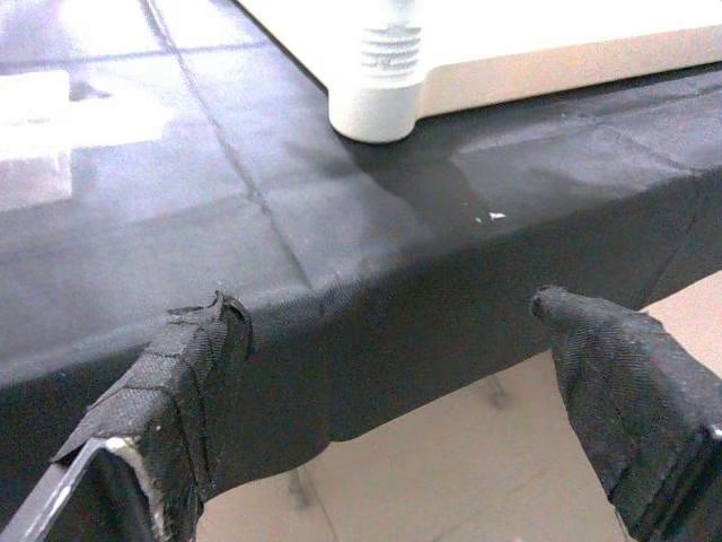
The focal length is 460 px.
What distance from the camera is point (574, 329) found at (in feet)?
0.289

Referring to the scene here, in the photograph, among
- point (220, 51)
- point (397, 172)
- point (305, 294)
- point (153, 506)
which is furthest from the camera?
point (220, 51)

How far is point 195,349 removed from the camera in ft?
0.248

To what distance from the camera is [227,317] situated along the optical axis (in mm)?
87

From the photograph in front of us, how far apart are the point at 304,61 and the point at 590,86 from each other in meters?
0.226

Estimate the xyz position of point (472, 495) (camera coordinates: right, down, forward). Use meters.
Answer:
(0.180, 0.389, 0.794)

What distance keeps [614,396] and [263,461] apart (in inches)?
7.02

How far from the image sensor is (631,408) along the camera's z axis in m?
0.073

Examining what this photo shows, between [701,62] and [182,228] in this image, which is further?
[701,62]

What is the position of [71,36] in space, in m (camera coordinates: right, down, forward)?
(-0.212, -0.167, 0.324)

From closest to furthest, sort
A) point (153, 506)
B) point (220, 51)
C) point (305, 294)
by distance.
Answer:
point (153, 506), point (305, 294), point (220, 51)

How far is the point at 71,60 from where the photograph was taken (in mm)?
298

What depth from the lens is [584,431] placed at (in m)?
0.086

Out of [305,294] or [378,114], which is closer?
[305,294]

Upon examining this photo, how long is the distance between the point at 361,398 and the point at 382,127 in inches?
5.73

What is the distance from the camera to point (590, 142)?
296 mm

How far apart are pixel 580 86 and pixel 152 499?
0.388 meters

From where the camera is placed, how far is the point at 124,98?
27.1 centimetres

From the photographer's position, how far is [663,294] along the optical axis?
33.7 centimetres

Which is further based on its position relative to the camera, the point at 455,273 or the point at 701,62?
the point at 701,62

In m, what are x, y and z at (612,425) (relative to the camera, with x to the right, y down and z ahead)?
(0.041, 0.026, 0.078)

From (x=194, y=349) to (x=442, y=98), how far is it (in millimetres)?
251

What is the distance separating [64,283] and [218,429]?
128 millimetres
